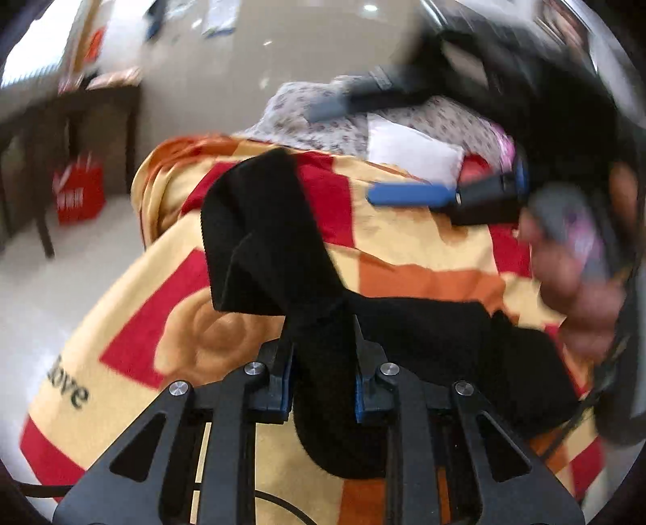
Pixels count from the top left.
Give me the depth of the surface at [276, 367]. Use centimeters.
That's 8.3 centimeters.

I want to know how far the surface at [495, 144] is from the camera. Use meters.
Estimated at 0.867 meters.

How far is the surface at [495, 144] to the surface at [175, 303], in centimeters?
I get 132.4 centimeters.

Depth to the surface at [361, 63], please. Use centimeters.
It's about 90.2 centimeters away.

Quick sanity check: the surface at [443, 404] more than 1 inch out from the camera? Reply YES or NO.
YES.

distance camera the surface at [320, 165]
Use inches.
The camera is 15.0 inches from the surface at [320, 165].

